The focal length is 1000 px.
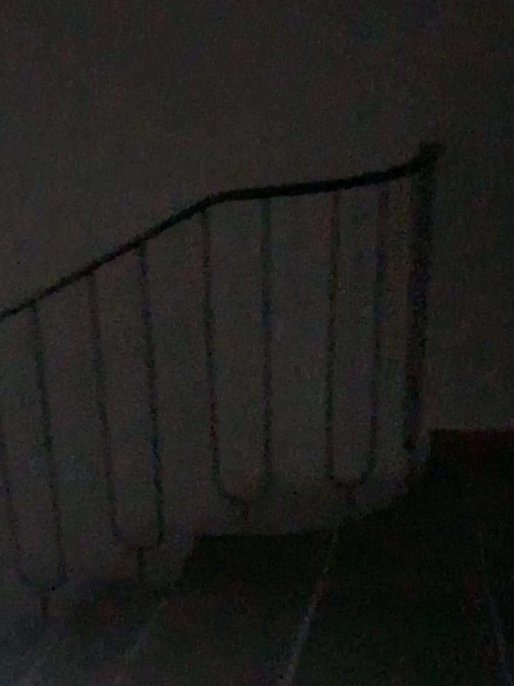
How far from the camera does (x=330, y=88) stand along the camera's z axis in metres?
2.66

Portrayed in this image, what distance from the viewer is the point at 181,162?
2767 mm

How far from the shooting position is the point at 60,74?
8.90ft

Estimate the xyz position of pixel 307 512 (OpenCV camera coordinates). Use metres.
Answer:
(0.15, 0.52, 3.03)

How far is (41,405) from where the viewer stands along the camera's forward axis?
3.04 meters

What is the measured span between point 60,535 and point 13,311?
2.47 feet

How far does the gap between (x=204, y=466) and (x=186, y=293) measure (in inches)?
21.5

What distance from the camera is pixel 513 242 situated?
9.08 feet

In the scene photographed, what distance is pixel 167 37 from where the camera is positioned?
265 centimetres

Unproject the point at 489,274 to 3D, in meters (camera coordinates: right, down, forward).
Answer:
(0.66, -0.19, 2.81)

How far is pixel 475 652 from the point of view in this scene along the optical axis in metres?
2.13

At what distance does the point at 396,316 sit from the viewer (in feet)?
9.44

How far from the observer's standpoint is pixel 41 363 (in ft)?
9.89

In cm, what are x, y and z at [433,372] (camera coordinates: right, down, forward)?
(52, 9, 294)
